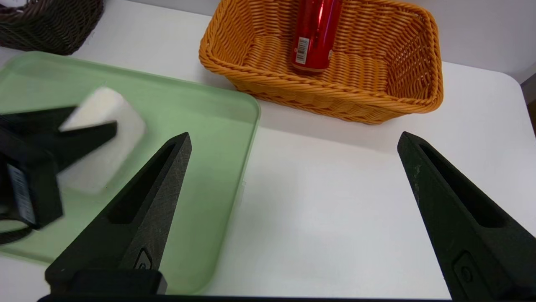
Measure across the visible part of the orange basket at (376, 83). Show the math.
Real span: about 29.6 cm
Edge pixels: (200, 62), (441, 62)
Span in the image = 441 - 200 = 241 px
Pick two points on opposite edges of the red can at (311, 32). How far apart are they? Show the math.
Real span: about 5.4 cm
Edge pixels: (295, 30), (334, 37)
Span in the image = sqrt((334 - 295)^2 + (37 - 30)^2) = 40 px
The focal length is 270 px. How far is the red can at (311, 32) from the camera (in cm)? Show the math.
Distance from the camera = focal length * real span / span in the image = 270 * 5.4 / 40 = 36.5 cm
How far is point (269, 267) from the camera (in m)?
0.298
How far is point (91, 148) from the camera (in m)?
0.218
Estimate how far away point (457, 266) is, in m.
0.075
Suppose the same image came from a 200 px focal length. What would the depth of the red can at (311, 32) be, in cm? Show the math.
Distance from the camera = focal length * real span / span in the image = 200 * 5.4 / 40 = 27.0 cm
